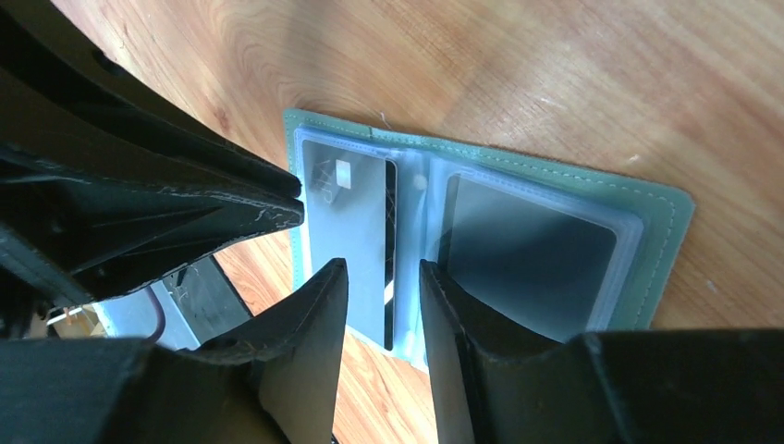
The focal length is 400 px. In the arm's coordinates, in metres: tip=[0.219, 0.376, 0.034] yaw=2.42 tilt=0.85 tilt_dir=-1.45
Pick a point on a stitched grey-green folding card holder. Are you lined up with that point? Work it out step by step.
Stitched grey-green folding card holder: at (660, 205)
Where the gripper would land if it went straight down: (393, 256)
Offset right in the image ≈ 0.082 m
Offset up in the image ≈ 0.037 m
Image right, in the arm's axes = (cos(yaw), sin(yaw)) = (cos(2.42), sin(2.42)) = (-0.751, 0.661)
Image up, in the arm's axes = (-sin(yaw), cos(yaw)) = (-0.661, -0.751)
Move = offset right * image right + offset up * image up = 0.082 * (-0.751, 0.661) + 0.037 * (-0.661, -0.751) = (-0.086, 0.026) m
New position = tip + move = (0.219, 0.376) + (-0.086, 0.026) = (0.133, 0.402) m
Length of the move = sqrt((-0.086)^2 + 0.026^2) = 0.090 m
Lined up (within 0.02 m)? 0.090 >= 0.02, so no
